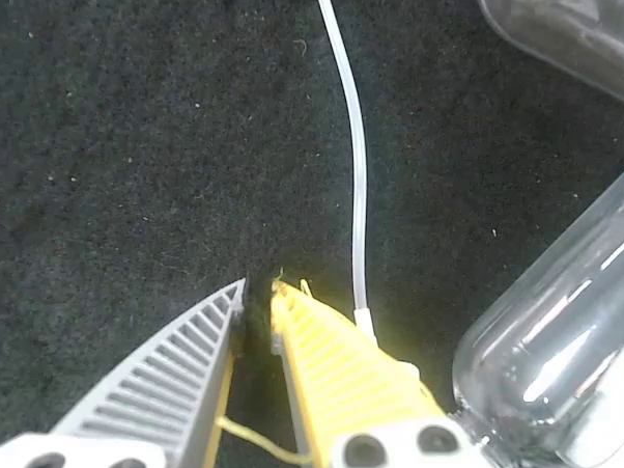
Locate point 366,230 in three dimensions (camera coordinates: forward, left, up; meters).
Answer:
(0.161, -0.019, 0.001)

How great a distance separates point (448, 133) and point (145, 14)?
119 millimetres

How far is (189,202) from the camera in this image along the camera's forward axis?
6.42 inches

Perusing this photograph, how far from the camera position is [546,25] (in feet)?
0.548

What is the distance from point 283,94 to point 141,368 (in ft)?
0.355

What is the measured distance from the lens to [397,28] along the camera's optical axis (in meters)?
0.174

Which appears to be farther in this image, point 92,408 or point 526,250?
point 526,250

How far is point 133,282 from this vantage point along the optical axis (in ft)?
0.522

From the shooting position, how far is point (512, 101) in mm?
169

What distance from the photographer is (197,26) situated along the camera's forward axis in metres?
0.173

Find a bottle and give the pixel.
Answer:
[562, 324]

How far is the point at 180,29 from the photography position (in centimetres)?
17.3

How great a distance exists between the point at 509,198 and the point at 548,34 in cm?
6.1

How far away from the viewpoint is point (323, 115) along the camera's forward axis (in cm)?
16.8

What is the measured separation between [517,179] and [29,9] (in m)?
0.189

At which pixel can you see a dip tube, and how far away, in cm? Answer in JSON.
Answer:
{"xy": [359, 159], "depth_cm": 16.5}

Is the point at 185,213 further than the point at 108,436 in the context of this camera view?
Yes

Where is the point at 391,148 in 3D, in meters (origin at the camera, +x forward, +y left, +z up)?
(0.166, -0.028, 0.030)
